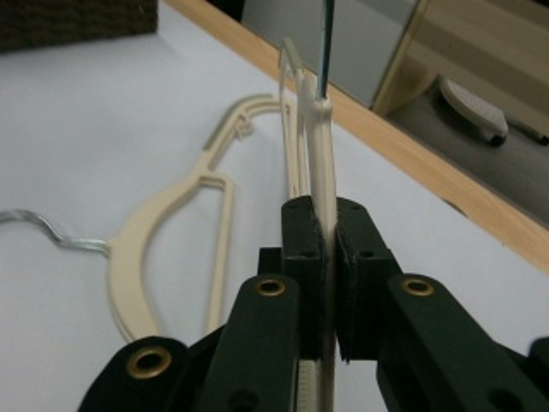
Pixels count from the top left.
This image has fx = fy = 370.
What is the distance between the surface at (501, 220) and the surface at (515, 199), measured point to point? 128.0 centimetres.
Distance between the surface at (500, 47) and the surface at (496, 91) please 14.0 centimetres.
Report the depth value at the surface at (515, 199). 143.6 centimetres.
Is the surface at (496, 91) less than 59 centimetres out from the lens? No.
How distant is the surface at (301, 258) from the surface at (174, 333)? 16.1 centimetres.
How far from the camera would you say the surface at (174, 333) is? 21.4 centimetres.
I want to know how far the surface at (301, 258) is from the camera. 7.9 centimetres.
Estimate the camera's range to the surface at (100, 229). 25.1 centimetres.
